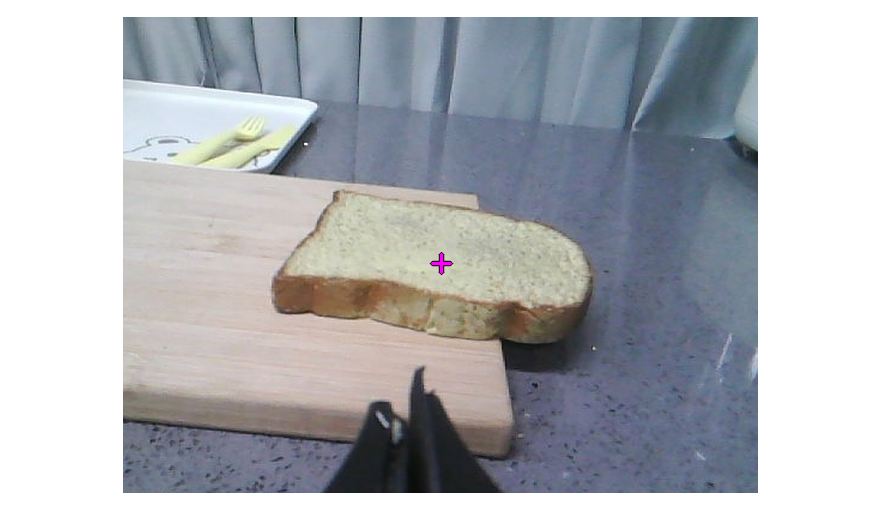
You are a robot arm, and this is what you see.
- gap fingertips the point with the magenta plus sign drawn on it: 168mm.
